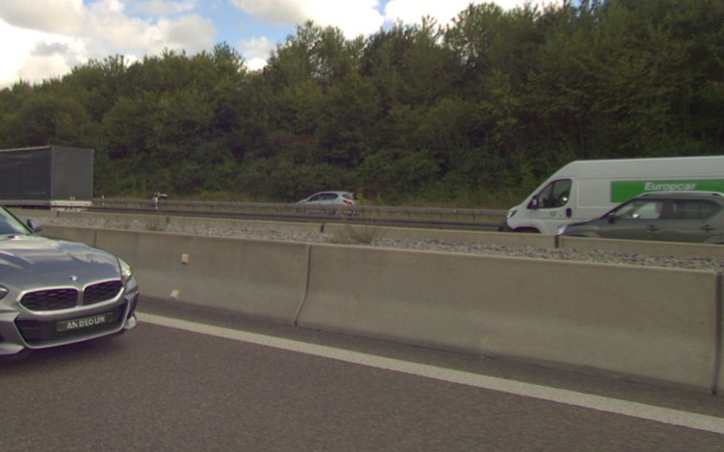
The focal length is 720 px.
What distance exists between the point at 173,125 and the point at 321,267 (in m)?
66.2

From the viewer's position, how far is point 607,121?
49.4 metres

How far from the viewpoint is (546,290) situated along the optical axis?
616 cm

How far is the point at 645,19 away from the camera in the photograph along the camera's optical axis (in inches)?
2017

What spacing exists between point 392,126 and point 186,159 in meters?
22.4

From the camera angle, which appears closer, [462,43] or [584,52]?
[584,52]

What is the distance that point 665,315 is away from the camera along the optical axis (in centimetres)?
568

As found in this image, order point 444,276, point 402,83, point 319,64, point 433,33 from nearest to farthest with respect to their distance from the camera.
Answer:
point 444,276
point 433,33
point 402,83
point 319,64

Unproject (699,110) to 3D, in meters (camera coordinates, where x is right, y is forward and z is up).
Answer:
(21.01, 49.89, 7.25)

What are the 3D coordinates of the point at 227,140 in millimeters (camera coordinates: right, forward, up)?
(-14221, 75548, 8770)

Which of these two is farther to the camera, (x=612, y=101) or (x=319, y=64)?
(x=319, y=64)

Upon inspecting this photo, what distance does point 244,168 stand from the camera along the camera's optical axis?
211ft

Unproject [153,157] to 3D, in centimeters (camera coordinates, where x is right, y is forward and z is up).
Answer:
(-2213, 7471, 696)

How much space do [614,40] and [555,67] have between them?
3.92 meters

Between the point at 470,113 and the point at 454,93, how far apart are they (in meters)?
12.1

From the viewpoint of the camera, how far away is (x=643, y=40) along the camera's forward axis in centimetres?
4962

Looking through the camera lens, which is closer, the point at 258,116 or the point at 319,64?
the point at 258,116

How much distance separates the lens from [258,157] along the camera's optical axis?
66136 mm

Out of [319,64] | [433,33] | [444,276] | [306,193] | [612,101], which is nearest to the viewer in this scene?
[444,276]

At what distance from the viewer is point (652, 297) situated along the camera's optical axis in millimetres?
5738

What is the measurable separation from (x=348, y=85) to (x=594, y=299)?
55595mm

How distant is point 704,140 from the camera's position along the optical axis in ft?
164

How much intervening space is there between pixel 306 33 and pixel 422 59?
1693 centimetres
